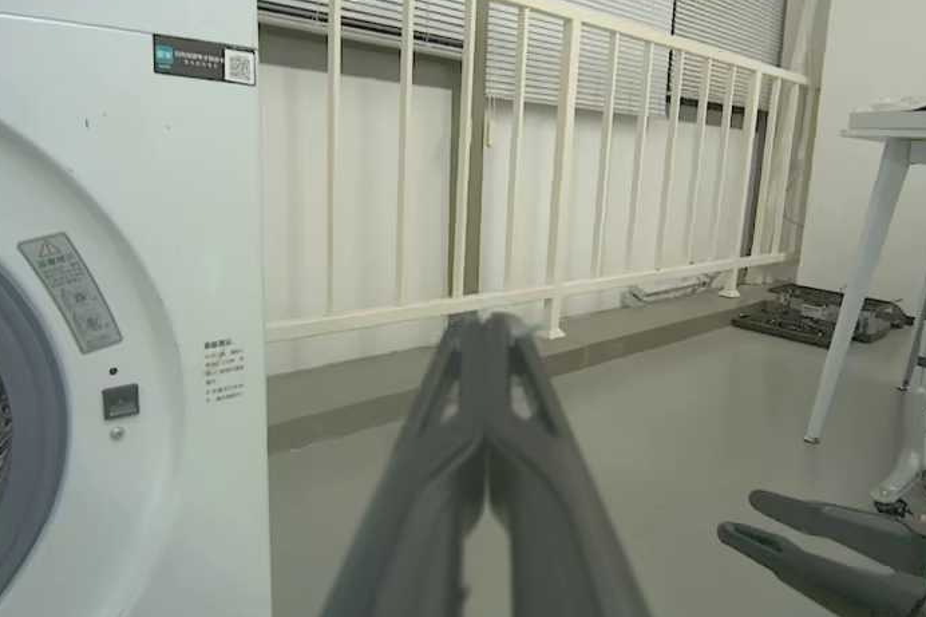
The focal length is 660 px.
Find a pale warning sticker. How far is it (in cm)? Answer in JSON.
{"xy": [50, 252], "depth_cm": 39.1}
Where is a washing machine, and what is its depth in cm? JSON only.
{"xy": [55, 503], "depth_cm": 41.1}
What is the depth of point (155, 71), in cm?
40.2
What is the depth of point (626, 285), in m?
2.100
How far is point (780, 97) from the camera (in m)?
2.529
